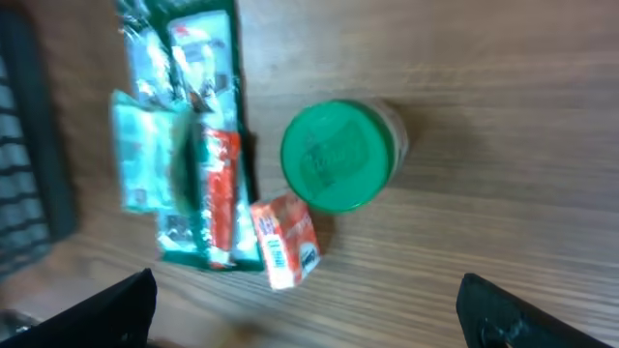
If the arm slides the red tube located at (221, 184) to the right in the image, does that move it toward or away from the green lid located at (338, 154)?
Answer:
toward
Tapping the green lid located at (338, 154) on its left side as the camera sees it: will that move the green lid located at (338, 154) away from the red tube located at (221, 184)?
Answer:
yes
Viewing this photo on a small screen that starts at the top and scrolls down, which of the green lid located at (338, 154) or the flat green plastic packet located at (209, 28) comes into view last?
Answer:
the green lid
